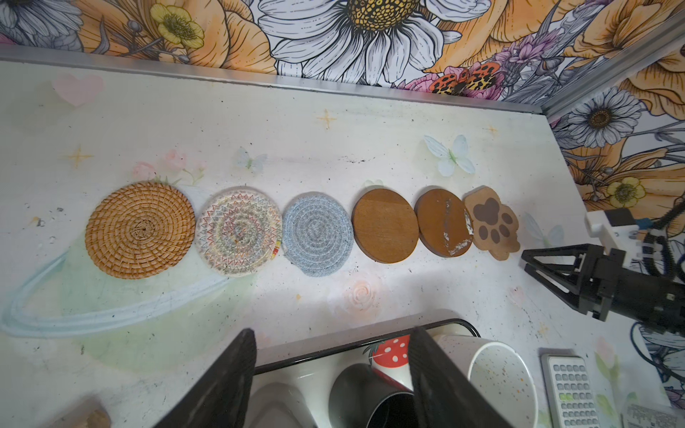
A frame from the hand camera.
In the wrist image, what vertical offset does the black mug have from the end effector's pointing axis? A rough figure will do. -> down 16 cm
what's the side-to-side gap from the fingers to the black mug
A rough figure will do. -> right 3 cm
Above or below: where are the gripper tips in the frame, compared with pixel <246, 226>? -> below
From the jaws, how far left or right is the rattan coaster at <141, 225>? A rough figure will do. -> left 22 cm
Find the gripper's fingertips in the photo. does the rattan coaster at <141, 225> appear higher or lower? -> higher
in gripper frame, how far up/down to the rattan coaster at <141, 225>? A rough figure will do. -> down 6 cm
